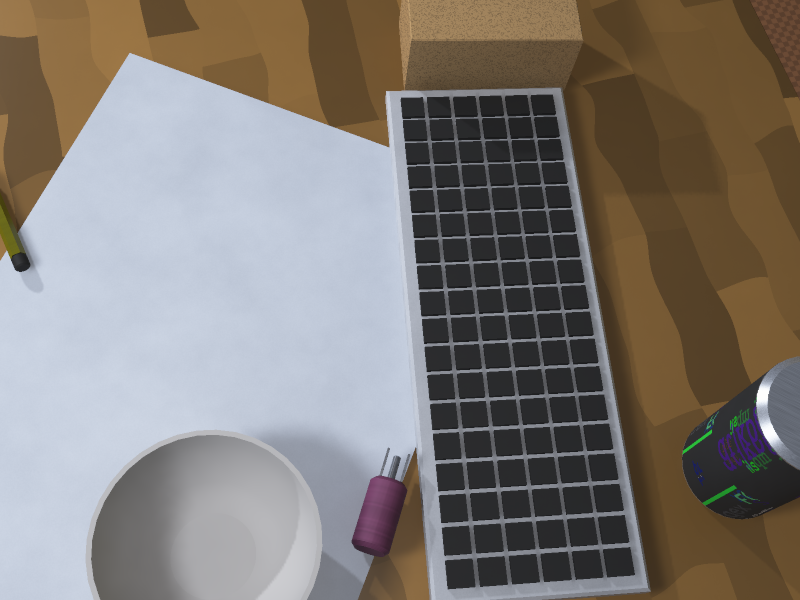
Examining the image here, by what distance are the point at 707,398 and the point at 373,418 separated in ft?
0.72

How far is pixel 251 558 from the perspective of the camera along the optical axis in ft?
1.85

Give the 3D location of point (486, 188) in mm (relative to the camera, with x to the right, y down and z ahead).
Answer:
(60, -77, 663)

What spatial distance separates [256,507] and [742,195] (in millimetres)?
408

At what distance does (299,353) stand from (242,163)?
147 mm

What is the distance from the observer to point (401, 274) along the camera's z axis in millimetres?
644

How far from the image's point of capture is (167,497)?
56.4 cm

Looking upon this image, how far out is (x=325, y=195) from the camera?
2.190ft

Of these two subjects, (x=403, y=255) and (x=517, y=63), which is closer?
(x=403, y=255)

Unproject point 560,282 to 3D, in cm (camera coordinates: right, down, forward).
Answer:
(10.7, -1.2, 64.0)

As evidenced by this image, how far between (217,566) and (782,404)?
32.7 cm

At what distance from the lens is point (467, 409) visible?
59.8cm

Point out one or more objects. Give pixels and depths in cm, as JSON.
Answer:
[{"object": "bowl", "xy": [205, 524], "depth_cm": 56.8}, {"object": "charger", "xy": [381, 511], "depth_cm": 55.6}]

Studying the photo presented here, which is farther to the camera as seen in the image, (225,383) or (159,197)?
(159,197)

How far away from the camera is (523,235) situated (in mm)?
654

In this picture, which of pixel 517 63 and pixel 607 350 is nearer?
pixel 607 350

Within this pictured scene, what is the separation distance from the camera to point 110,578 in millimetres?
527

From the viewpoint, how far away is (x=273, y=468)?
55.4 centimetres
